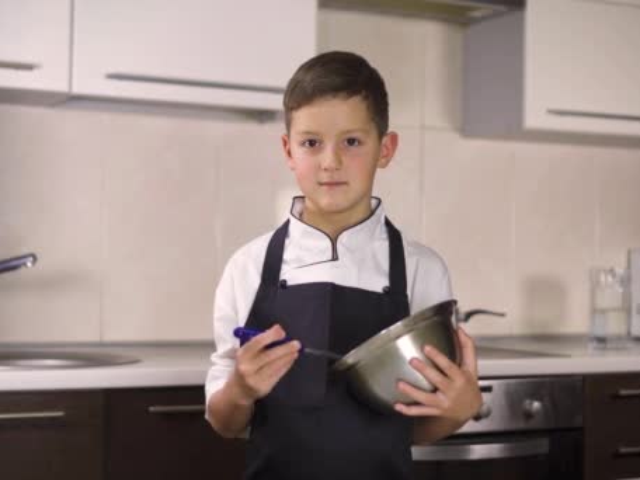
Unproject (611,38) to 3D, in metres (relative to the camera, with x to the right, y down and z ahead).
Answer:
(0.75, -0.52, 2.89)

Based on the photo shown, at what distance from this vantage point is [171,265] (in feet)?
8.94

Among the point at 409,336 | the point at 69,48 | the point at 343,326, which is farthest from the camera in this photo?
the point at 69,48

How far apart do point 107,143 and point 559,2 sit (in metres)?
1.17

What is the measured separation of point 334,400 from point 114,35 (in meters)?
1.07

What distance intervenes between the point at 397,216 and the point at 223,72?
75 centimetres

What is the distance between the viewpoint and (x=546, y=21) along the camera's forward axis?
2791 mm

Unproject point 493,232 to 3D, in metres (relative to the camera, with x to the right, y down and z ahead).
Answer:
(0.48, -0.02, 3.12)

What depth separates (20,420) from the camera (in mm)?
2037

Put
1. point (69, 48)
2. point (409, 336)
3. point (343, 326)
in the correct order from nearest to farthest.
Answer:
point (409, 336) → point (343, 326) → point (69, 48)

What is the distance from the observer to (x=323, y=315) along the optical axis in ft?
5.36

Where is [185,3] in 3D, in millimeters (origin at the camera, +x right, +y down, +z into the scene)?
(-285, -503, 2395)

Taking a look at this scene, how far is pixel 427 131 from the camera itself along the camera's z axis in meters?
3.03

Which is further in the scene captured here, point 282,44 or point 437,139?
point 437,139

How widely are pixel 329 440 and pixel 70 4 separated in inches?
45.9

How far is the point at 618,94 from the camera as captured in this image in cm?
290

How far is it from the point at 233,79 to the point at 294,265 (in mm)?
887

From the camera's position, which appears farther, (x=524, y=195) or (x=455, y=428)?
(x=524, y=195)

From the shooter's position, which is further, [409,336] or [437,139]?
[437,139]

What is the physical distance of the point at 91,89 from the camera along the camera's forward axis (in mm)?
2319

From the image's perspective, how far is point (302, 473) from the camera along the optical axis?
1.59 m

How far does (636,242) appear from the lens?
10.9ft

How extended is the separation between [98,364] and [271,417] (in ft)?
2.29
